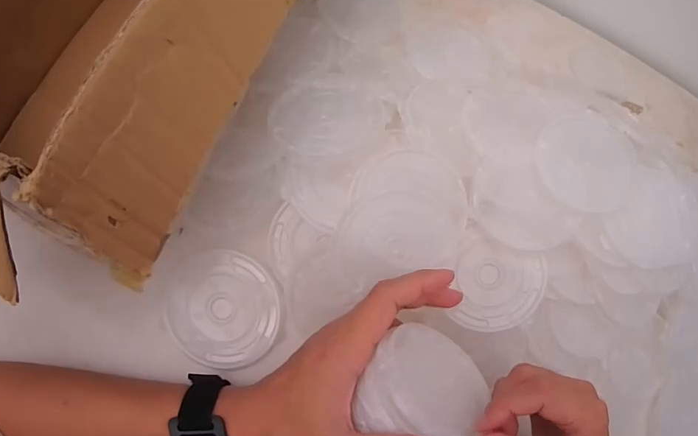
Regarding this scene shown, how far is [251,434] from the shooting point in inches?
9.38

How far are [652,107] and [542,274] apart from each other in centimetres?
33.6

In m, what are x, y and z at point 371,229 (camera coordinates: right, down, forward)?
(0.015, 0.008, 0.301)

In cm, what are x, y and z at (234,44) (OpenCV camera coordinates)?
(-7.0, -9.9, 24.8)

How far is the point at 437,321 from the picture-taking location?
324 mm

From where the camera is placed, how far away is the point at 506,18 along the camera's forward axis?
46.3 centimetres

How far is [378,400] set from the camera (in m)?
0.232

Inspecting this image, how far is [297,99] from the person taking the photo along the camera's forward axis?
33.7 centimetres

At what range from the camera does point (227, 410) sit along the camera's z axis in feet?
0.820

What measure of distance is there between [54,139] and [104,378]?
167 millimetres

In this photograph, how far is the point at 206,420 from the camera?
240 millimetres

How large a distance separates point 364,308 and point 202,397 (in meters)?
0.117

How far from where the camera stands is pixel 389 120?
332 millimetres

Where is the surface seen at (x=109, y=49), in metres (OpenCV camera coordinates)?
(-0.114, -0.073, 0.180)

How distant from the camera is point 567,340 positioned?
1.099ft
